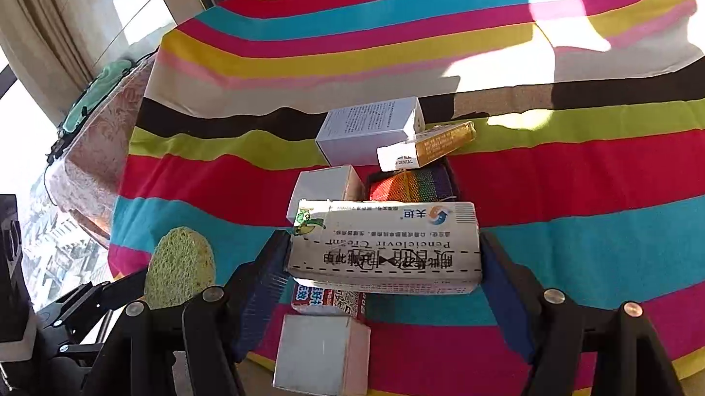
- Moving the striped cloth at (582, 158) toward the long white cream box at (387, 246): is that a move to the left or to the right in this view?
- Left
- Relative to the white cube box at (321, 355), how far left/right, up/down and forward/back is the striped cloth at (582, 158), using the camera's directions?
- Right by 0.174 metres, then up by 0.092 metres, then forward by 0.067 metres
- Determine if the rainbow pouch sits right or left of the striped cloth at (582, 158) in the picture.
- Left
- To bring the red box at (329, 298) over to the striped cloth at (582, 158), does the robot need to move it down or up in the image?
- Up
- Would carrying the rainbow pouch to the long white cream box at (387, 246) move it farther from the camera or closer to the camera?
- Closer
